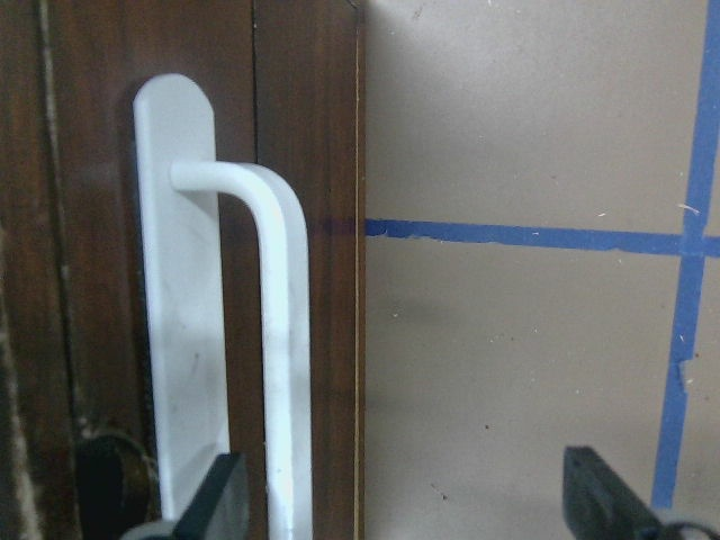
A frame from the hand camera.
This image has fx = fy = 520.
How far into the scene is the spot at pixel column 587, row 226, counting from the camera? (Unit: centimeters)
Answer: 25 cm
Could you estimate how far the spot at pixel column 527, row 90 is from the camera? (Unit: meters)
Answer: 0.25 m
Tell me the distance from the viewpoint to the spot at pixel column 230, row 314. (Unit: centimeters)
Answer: 16 cm
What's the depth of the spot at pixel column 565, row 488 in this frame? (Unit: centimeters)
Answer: 15 cm
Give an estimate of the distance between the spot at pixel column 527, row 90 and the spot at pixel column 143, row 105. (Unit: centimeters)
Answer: 19 cm
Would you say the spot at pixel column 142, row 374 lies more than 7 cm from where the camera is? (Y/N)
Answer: Y
